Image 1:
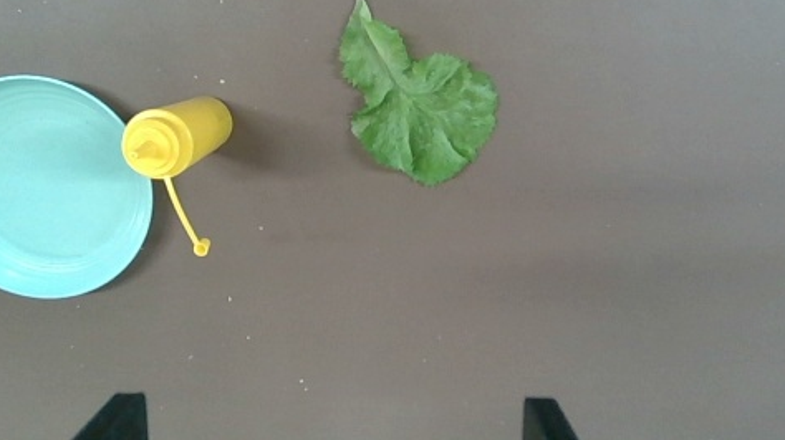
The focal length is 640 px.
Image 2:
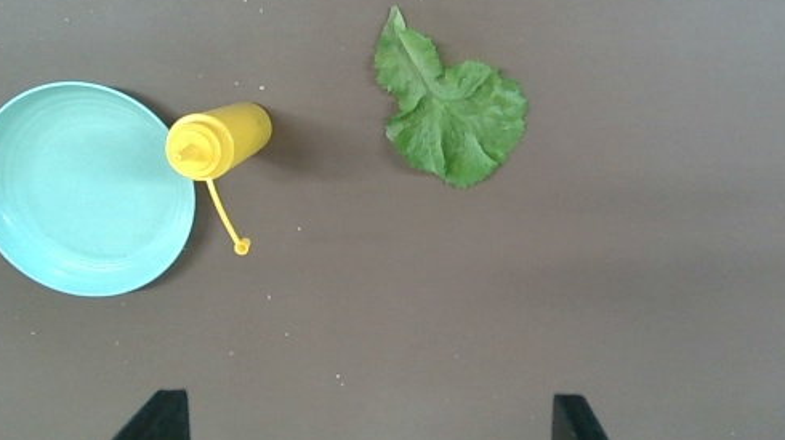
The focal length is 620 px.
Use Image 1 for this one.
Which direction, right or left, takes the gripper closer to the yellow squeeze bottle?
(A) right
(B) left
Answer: (B) left
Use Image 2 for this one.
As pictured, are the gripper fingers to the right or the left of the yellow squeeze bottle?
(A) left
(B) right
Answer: (B) right
